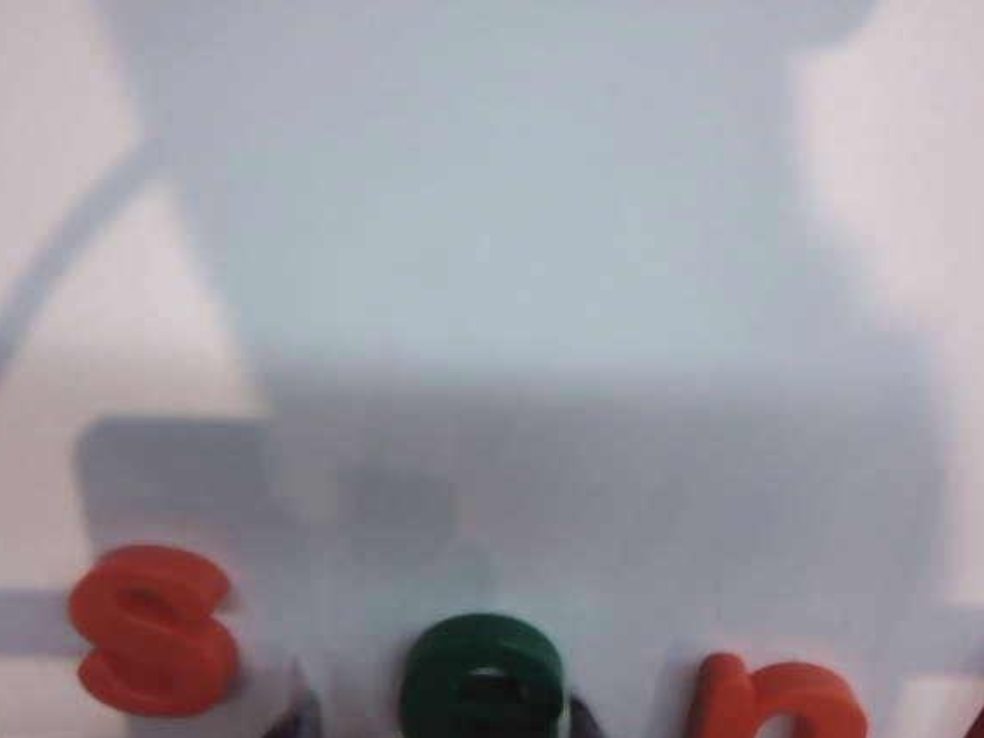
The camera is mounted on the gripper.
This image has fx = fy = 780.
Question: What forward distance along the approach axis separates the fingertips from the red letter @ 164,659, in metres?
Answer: It's 0.008 m.

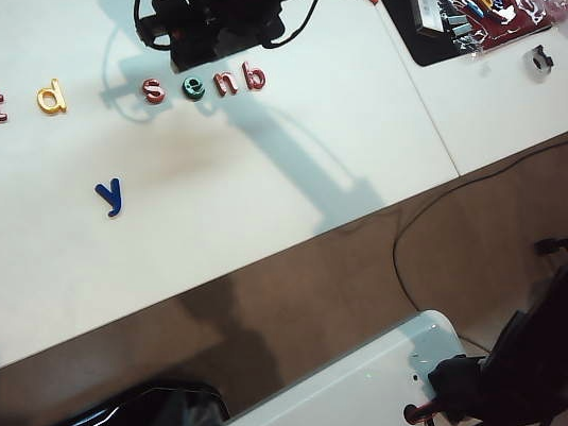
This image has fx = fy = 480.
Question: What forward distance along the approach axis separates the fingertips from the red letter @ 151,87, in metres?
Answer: It's 0.428 m.

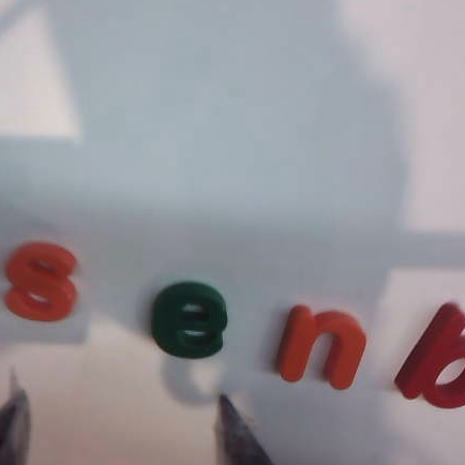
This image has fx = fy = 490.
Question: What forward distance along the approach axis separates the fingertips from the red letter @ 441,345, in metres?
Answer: It's 0.041 m.

